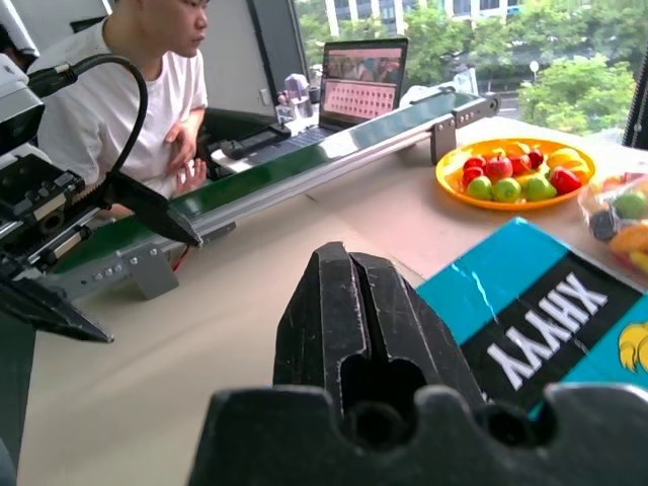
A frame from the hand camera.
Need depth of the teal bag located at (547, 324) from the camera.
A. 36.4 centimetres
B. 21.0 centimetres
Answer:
B.
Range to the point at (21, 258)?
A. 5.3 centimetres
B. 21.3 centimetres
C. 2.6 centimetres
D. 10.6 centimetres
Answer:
B.
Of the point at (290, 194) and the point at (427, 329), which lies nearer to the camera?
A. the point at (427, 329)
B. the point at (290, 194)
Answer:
A.
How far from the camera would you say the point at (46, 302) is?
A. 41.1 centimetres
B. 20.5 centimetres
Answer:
B.
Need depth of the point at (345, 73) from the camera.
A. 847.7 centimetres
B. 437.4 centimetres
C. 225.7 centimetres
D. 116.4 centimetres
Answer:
D.
